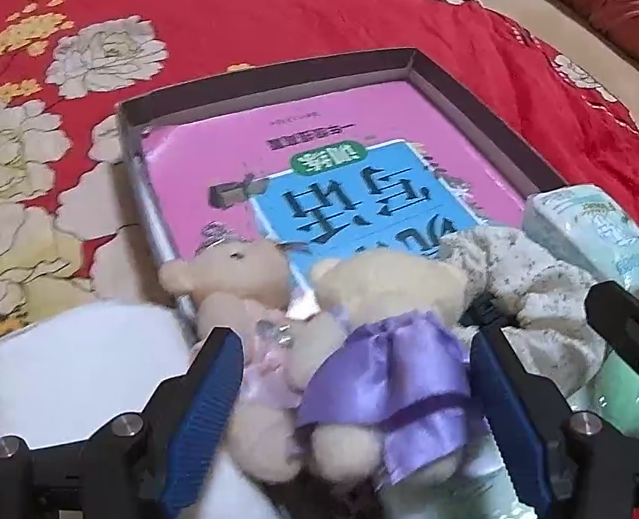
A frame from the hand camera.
### How far is the purple dress at <387, 366> to point <592, 0>?
The distance is about 68cm.

### Hey, which is nearer the camera, point <230, 46> or the purple dress at <387, 366>?
Closer: the purple dress at <387, 366>

### If you stretched a string from point <22, 335> straight to point <230, 46>, how long would it be?
They're about 31cm apart.

### Say whether point <22, 335> sits closer to the lens than point <14, 188> does. Return a boolean.
True

### Tell me the distance between the camera and point <592, 0>.
49cm or so.

### I'm trying to figure out how much farther back point <491, 198> is than point <89, 309>. Any idea?
Around 14cm deeper.

